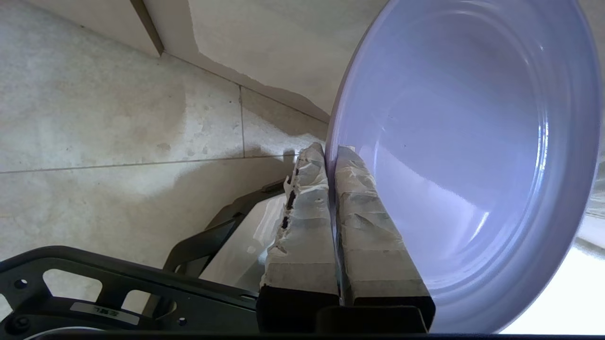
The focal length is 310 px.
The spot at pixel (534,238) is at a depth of 19.9 cm.
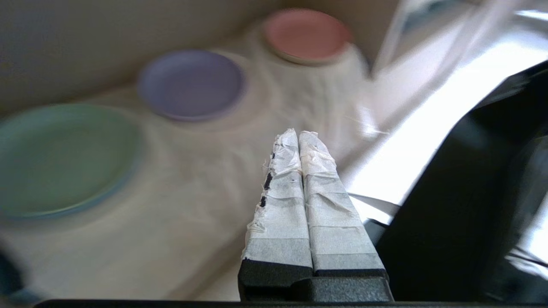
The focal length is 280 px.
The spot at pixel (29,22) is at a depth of 42.6 cm.
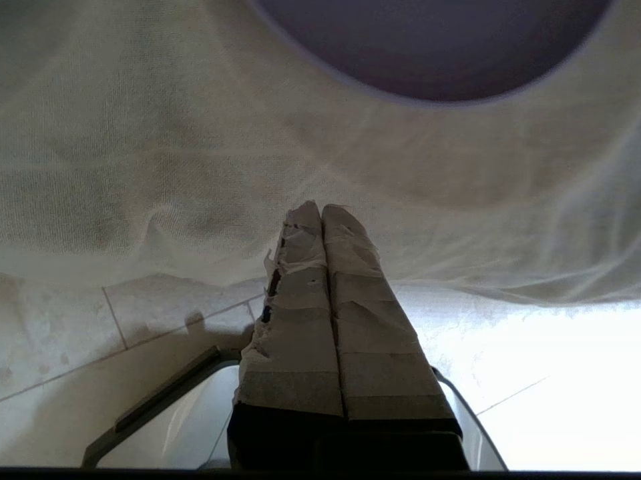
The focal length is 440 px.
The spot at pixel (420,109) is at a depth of 18.9 cm.
